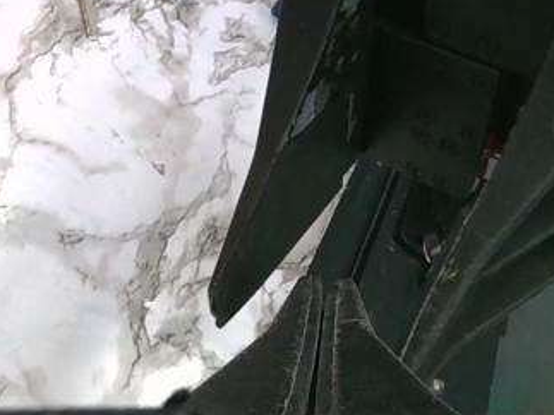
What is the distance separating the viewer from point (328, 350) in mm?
100

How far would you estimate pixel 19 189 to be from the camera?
1.149 ft

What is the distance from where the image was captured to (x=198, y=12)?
0.468 m

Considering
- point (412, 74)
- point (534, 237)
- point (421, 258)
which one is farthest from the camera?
point (421, 258)

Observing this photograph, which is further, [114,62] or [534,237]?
[114,62]

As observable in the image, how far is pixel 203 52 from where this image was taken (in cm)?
45.5

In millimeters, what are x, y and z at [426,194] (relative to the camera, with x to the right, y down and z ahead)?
(113, -10, 500)

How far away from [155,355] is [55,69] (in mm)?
170

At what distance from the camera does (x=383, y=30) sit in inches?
7.43

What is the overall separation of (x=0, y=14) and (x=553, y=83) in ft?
1.101

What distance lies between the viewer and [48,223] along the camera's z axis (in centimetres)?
35.0

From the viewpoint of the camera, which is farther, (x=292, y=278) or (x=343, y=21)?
(x=292, y=278)

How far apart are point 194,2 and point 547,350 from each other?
0.367 metres

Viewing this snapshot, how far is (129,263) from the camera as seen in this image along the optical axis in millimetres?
362

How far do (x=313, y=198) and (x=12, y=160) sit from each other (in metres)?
0.211

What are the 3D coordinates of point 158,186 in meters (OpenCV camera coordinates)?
(-0.066, -0.012, 0.392)

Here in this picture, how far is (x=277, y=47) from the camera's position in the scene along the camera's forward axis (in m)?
0.174

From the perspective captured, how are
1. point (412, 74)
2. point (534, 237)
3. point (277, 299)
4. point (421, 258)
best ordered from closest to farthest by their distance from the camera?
1. point (534, 237)
2. point (412, 74)
3. point (277, 299)
4. point (421, 258)

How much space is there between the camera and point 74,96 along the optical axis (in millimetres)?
390

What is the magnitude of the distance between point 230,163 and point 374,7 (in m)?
0.244

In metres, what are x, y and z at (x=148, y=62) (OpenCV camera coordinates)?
(-0.078, -0.089, 0.427)

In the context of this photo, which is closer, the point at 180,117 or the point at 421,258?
the point at 180,117
